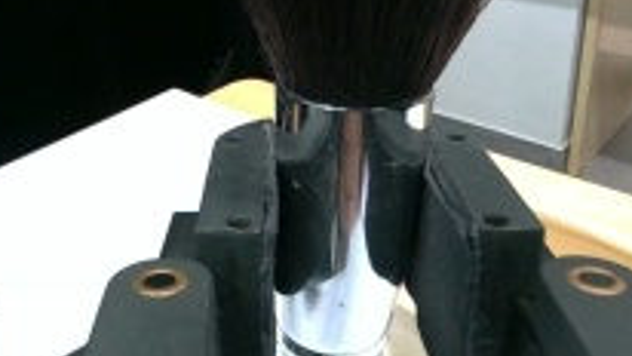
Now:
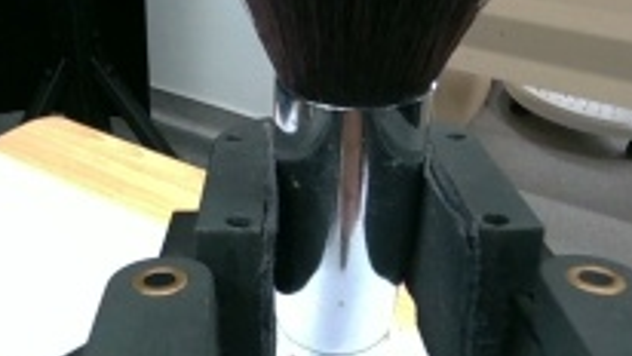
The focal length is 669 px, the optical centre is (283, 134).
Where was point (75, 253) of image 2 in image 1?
hidden
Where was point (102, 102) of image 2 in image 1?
hidden
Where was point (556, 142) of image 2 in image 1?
out of view
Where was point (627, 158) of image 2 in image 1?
out of view
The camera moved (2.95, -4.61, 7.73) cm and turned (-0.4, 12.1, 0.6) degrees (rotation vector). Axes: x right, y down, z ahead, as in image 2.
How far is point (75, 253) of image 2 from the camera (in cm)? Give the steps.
In image 1: hidden, so can't triangulate
Estimated depth ~ 42.3 cm
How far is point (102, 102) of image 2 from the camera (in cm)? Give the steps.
In image 1: hidden, so can't triangulate
Estimated depth ~ 167.7 cm
